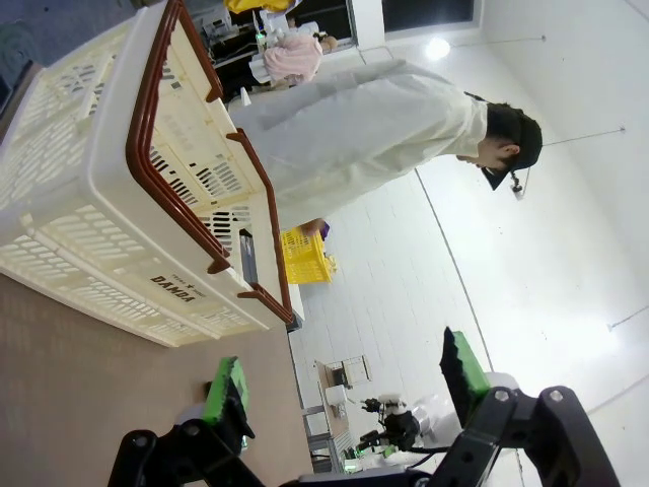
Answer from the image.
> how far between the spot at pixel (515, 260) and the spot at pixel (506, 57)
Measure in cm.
375
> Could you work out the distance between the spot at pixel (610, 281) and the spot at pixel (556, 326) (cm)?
114
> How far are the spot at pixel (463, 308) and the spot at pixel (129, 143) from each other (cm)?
475
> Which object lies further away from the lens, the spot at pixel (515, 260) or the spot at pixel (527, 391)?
spot at pixel (515, 260)
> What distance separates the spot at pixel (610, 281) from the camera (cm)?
404
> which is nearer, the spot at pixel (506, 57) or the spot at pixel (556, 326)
spot at pixel (556, 326)
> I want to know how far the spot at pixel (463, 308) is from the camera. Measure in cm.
447
